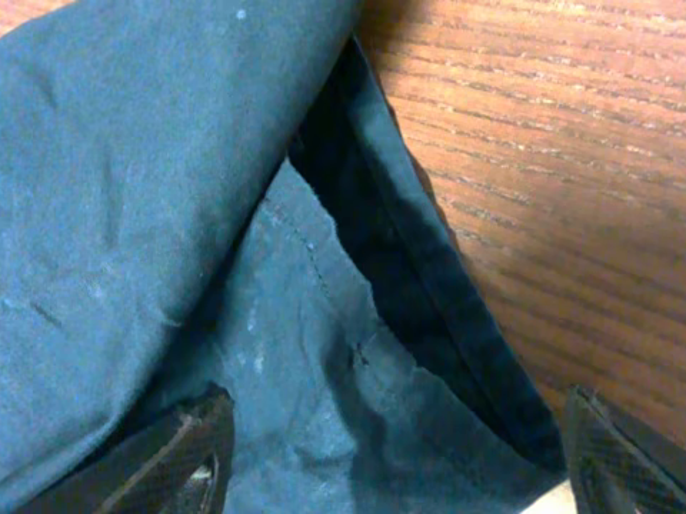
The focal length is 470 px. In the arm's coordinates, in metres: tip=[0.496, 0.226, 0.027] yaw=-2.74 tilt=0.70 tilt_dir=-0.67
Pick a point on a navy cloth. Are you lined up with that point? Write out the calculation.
Navy cloth: pixel (196, 240)
Where the gripper would land if lowered straight down: (421, 412)
Gap right in the picture: about -0.056 m
Gap up in the picture: about 0.042 m
Picture right, in the arm's axes = (cos(yaw), sin(yaw)) = (cos(-2.74), sin(-2.74)) = (-0.920, -0.391)
Picture up, in the arm's axes = (-sin(yaw), cos(yaw)) = (0.391, -0.920)
Move = gap right * picture right + gap up * picture up = -0.056 * (-0.920, -0.391) + 0.042 * (0.391, -0.920) = (0.068, -0.017) m
Goal = tip + move = (0.496, 0.226) + (0.068, -0.017) = (0.564, 0.209) m
Length of the move = sqrt(0.068^2 + (-0.017)^2) = 0.070 m
Lined up (within 0.02 m)? 0.070 >= 0.02, so no
